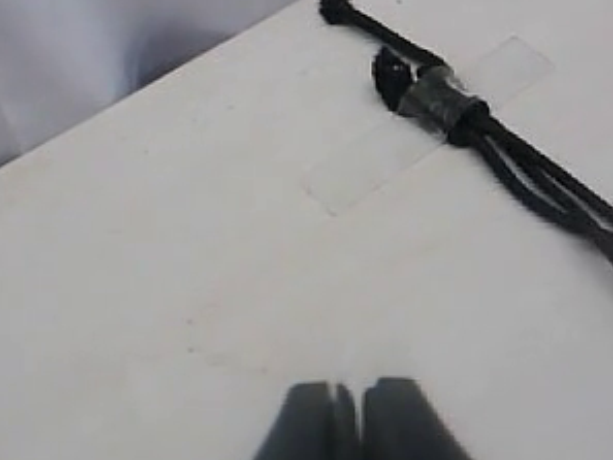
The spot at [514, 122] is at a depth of 49.9 cm.
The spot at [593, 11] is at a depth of 53.4 cm.
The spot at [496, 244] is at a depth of 46.0 cm.
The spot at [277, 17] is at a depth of 56.6 cm.
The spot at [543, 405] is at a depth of 41.2 cm.
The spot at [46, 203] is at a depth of 51.3 cm.
